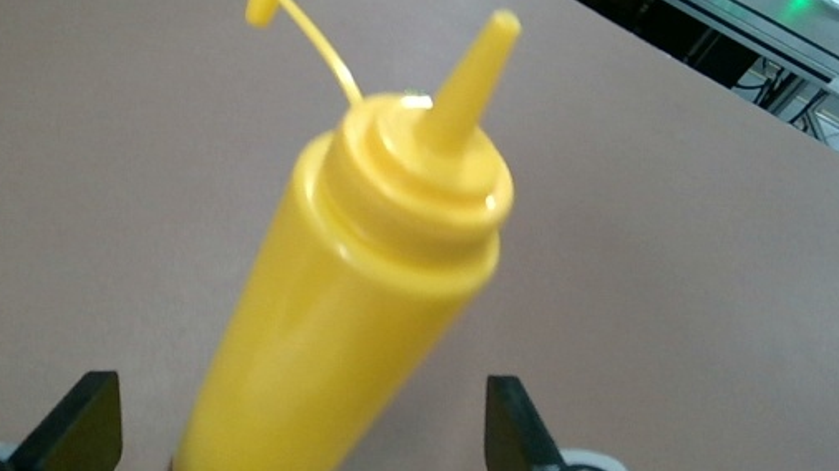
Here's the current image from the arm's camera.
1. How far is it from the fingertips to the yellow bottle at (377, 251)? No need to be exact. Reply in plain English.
Straight-line range from the fingertips to the yellow bottle at (377, 251): 6 cm.
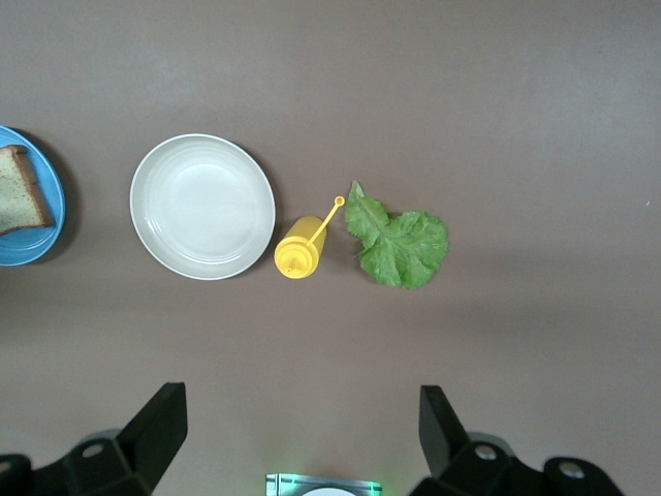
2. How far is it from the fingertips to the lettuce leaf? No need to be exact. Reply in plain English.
Straight-line range from the fingertips to the lettuce leaf: 40 cm.
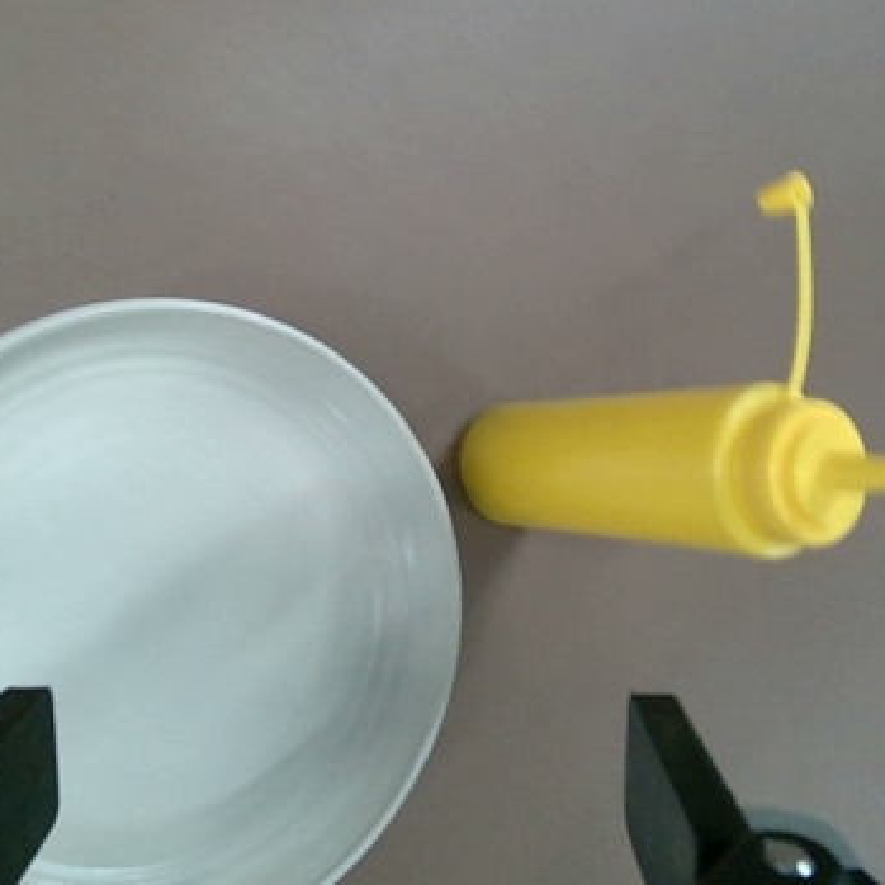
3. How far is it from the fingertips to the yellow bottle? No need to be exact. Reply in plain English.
Straight-line range from the fingertips to the yellow bottle: 14 cm.
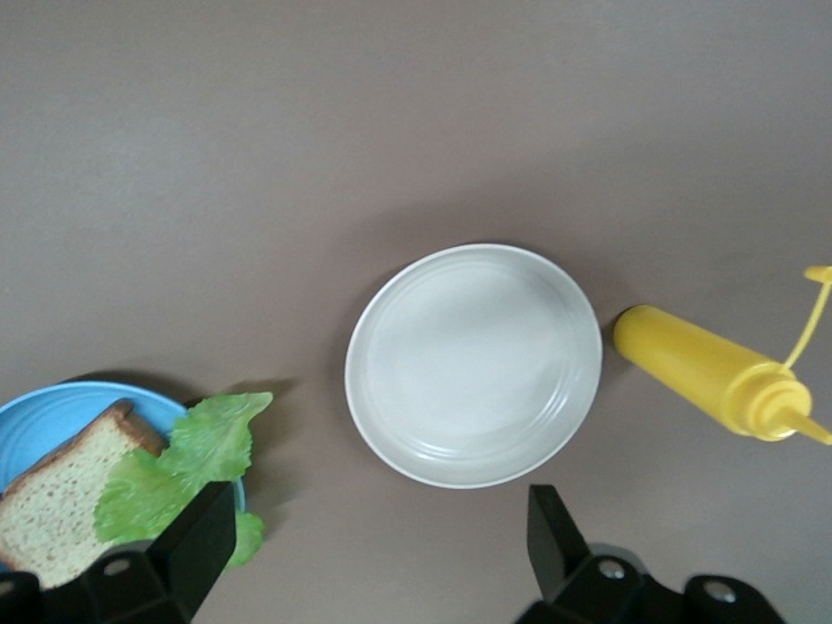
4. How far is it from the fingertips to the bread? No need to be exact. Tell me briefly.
Straight-line range from the fingertips to the bread: 34 cm.
